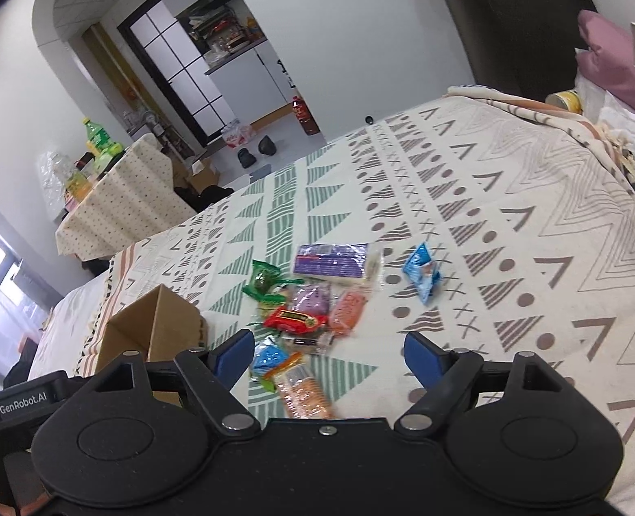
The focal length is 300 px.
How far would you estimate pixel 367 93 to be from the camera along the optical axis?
142.5 centimetres

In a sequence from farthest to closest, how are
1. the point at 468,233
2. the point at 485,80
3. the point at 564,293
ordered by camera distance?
the point at 485,80
the point at 468,233
the point at 564,293

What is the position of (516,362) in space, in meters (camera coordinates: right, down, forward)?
(0.061, 0.032, 0.074)

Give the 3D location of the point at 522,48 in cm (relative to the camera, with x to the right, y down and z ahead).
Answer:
(39.9, -41.5, 38.3)

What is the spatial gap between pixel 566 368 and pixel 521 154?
0.287 m

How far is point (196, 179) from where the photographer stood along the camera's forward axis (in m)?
2.068

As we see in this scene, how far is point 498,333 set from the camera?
22.6 cm

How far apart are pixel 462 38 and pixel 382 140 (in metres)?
0.314

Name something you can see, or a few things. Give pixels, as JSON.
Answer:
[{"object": "long orange-ended clear cracker sleeve", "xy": [304, 389]}]

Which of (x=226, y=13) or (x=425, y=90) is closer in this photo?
(x=425, y=90)

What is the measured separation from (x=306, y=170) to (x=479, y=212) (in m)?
0.383

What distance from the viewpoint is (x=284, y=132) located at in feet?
7.388

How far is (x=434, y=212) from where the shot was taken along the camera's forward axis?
1.199ft

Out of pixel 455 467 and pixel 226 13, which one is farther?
pixel 226 13

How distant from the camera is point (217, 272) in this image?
0.528 metres

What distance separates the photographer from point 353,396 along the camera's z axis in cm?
26.0

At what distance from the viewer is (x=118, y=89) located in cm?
245.9

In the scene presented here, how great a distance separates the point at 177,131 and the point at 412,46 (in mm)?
2801
